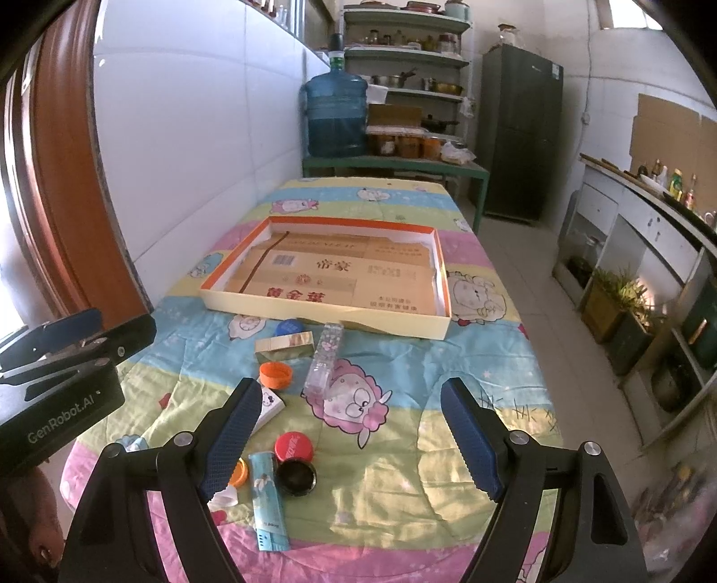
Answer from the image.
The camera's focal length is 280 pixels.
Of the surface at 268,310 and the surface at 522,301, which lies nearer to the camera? surface at 268,310
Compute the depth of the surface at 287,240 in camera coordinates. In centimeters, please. 45.8
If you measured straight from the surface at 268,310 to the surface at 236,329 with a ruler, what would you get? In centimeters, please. 4.6
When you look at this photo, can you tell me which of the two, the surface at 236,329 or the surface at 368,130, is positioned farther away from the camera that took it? surface at 368,130
